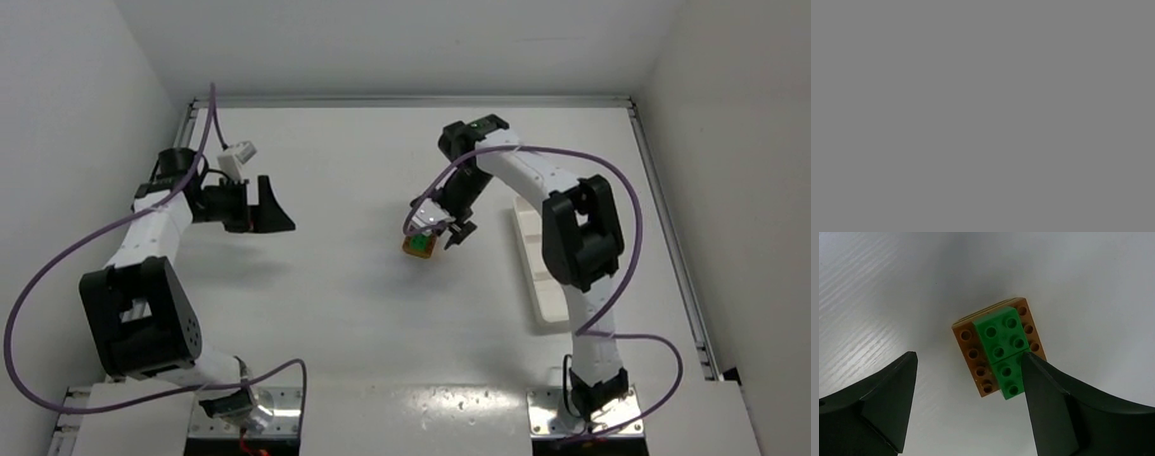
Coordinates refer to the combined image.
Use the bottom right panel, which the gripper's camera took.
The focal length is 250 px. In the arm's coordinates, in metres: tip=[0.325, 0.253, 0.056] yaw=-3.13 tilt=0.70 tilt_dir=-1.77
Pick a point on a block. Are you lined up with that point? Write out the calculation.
Block: pixel (999, 347)
Where the gripper would land if it went straight down: (958, 342)
Error right in the picture: about 0.027 m
Error up in the picture: about 0.000 m
Picture right, in the arm's axes = (cos(yaw), sin(yaw)) = (cos(-3.13), sin(-3.13)) = (-1.000, -0.012)
Picture up, in the arm's axes = (-sin(yaw), cos(yaw)) = (0.012, -1.000)
Move = error right * picture right + error up * picture up = 0.027 * (-1.000, -0.012) + 0.000 * (0.012, -1.000) = (-0.027, 0.000) m
Goal = tip + move = (0.325, 0.253) + (-0.027, 0.000) = (0.298, 0.253) m
Distance to move = sqrt((-0.027)^2 + 0.000^2) = 0.027 m
Lined up (within 0.02 m)? 0.027 >= 0.02, so no
